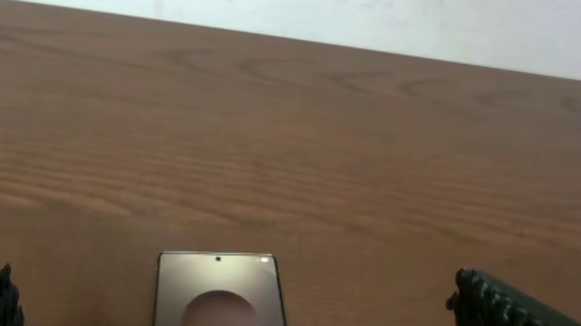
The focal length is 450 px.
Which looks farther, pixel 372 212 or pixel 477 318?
pixel 372 212

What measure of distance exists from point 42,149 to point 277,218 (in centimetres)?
19.3

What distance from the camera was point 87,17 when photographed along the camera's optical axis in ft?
1.717

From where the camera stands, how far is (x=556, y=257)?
1.265 ft

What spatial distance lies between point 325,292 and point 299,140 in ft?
0.535

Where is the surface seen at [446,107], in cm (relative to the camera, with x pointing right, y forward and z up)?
(18.1, 54.8, 6.7)

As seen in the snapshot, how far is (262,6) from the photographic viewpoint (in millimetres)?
564

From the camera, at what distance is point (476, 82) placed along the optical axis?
62.7 cm

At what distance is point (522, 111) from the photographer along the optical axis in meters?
0.584

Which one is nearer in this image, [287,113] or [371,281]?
[371,281]

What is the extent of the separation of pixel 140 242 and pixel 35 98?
193mm

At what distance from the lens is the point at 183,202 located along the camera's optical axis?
1.090 ft

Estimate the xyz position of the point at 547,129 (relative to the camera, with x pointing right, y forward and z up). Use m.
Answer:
(0.301, 0.561, 0.041)

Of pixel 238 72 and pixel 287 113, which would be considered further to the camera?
pixel 238 72

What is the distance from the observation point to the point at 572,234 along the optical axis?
1.360ft

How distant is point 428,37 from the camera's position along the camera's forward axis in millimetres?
627

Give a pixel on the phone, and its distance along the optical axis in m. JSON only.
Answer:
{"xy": [219, 321], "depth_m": 0.269}

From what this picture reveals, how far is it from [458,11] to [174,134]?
1.403 ft
